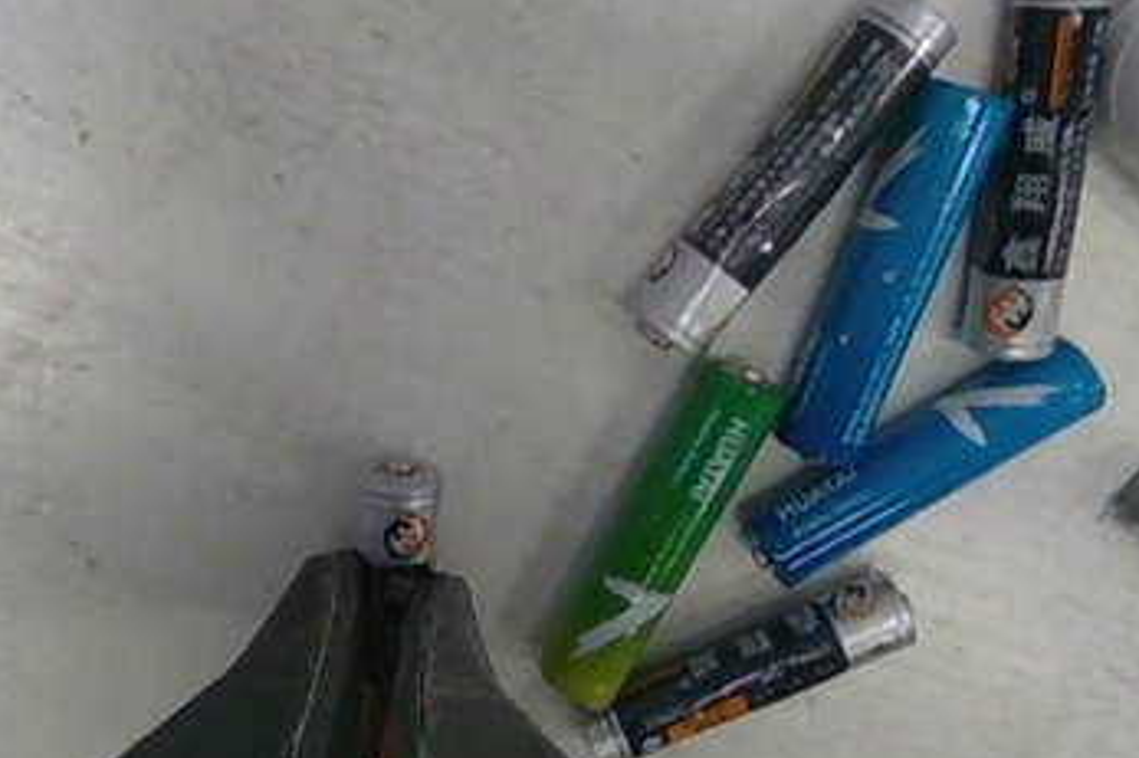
**Question:** With the wrist camera held in place, toward which side should the loose batteries at [864, 388] be moved to centre it horizontally in the image? Return JSON.
**Answer:** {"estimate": "left"}

**Question:** Would a finger opening of 2.6 centimetres be wide enough for the loose batteries at [864, 388]? Return JSON.
**Answer:** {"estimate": true}

